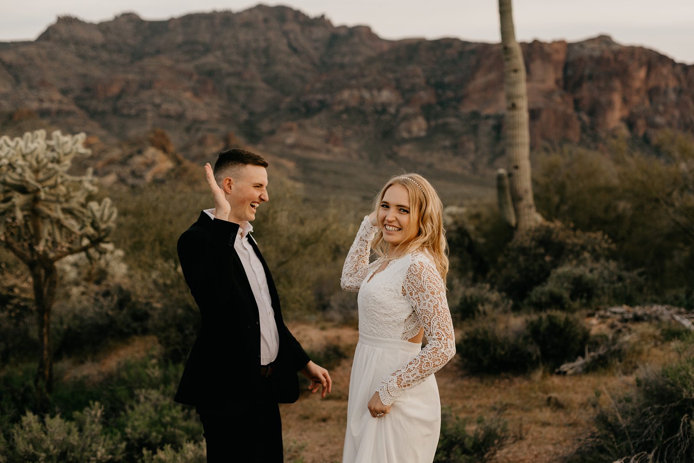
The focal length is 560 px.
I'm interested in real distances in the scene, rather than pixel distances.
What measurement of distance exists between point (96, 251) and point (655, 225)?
426 inches

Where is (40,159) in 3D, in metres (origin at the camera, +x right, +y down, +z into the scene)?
(-3.83, -0.90, 6.99)

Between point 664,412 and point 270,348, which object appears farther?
point 664,412

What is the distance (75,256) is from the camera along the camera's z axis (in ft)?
44.2

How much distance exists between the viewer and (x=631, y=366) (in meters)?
6.50

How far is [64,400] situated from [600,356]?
6.57m

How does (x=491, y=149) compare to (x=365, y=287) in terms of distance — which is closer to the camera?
(x=365, y=287)

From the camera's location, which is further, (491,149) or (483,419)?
(491,149)

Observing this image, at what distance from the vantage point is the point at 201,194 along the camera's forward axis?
37.6ft

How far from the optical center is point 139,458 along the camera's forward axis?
476 centimetres

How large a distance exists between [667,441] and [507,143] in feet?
28.7

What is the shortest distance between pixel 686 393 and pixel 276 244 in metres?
6.63

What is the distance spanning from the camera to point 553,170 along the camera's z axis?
1477 cm

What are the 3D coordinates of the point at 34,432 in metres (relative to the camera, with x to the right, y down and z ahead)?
(-2.45, 1.58, 4.39)

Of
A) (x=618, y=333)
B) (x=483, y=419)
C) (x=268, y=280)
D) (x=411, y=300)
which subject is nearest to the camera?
(x=411, y=300)

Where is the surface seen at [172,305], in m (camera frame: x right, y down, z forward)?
(-2.72, 1.15, 8.71)

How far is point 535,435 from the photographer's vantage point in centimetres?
530

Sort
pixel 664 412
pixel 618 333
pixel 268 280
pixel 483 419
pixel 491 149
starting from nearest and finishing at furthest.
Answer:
pixel 268 280, pixel 664 412, pixel 483 419, pixel 618 333, pixel 491 149

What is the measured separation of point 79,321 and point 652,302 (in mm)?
9968

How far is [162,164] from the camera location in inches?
1394

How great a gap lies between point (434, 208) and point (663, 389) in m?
2.86

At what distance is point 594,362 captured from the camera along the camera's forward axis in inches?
268

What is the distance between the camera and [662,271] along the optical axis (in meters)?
11.4
